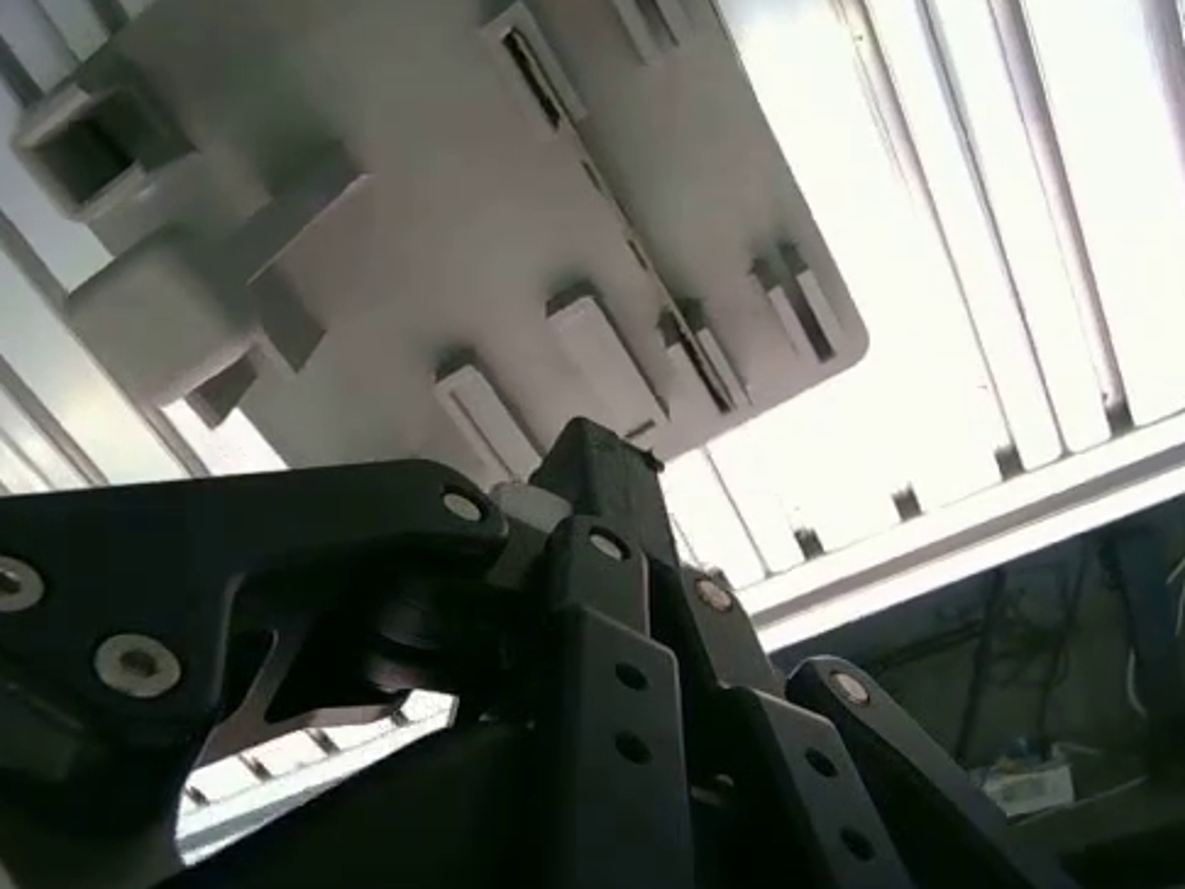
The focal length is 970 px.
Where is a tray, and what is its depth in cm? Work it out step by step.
Location: (414, 167)
Endpoints: (64, 213), (812, 213)
Span in pixels = 812 - 64 = 748 px
Physical span: about 23.1 cm
Depth = focal length * physical span / span in pixels = 970 * 23.1 / 748 = 30.0 cm
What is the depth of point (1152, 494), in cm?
36.4
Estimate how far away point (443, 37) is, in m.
0.29
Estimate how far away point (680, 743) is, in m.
0.09
